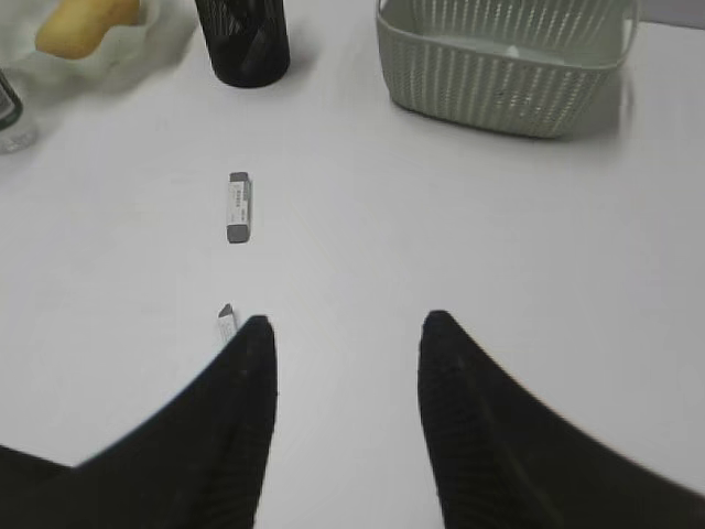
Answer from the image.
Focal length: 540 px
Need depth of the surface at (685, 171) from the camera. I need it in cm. That's 44.8 centimetres.
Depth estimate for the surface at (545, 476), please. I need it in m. I'd say 0.064 metres.
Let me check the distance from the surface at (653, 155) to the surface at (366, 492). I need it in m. They're about 0.356 metres apart.
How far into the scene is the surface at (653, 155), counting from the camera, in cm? I'd say 45.7 centimetres.
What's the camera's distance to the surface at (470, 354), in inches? It's about 3.9 inches away.
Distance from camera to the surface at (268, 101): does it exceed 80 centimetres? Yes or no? no
